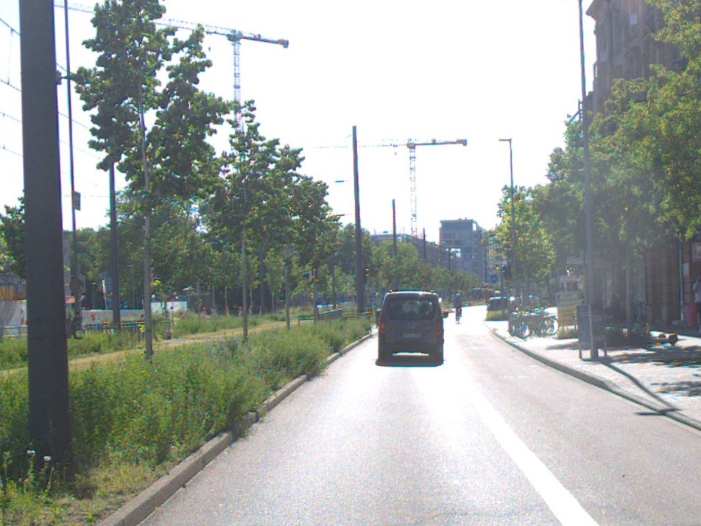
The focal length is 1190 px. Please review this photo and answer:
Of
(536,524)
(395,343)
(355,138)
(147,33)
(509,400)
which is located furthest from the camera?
(355,138)

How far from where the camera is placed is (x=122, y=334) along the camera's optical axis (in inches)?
1897

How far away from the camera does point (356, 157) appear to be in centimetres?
5929

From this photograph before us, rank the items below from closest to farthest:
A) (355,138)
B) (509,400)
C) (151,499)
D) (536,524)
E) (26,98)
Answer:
(536,524) < (151,499) < (26,98) < (509,400) < (355,138)

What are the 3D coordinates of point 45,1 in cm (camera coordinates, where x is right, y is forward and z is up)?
(-262, 1048, 214)

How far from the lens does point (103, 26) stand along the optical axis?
606 inches

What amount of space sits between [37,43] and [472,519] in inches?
213

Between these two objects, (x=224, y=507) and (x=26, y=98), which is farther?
(x=26, y=98)

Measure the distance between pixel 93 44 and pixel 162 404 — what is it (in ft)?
18.8

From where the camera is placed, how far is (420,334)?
102 ft

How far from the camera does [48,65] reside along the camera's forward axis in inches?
413

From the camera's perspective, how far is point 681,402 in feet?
55.4

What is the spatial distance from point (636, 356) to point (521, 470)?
1764 centimetres

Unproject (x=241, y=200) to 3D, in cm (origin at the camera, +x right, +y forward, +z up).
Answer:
(-234, 2583, 128)

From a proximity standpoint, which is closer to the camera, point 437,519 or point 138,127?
point 437,519

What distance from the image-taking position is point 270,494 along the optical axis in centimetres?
960

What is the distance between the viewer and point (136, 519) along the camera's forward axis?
8252mm

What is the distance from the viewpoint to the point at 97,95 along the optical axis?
15696mm

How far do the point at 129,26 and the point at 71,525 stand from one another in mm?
8489

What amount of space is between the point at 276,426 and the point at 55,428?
5153mm

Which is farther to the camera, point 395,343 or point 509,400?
point 395,343

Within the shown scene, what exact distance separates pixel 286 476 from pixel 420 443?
2685mm

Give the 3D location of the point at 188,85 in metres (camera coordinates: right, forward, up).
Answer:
(-2.02, 15.16, 2.12)
